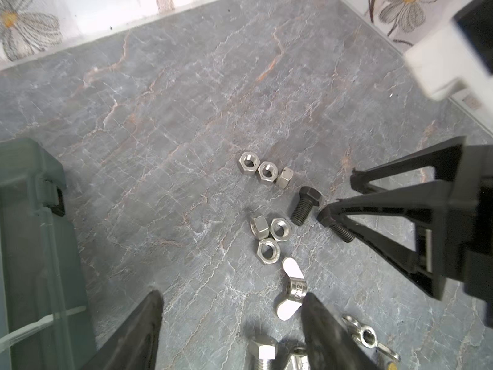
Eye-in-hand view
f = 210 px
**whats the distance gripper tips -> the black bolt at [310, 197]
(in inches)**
Approx. 6.3 inches

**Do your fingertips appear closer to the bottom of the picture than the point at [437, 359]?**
No

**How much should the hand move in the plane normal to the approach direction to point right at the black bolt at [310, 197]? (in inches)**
Right: 3.4 inches, down: 1.1 inches

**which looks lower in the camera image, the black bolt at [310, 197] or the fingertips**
The fingertips

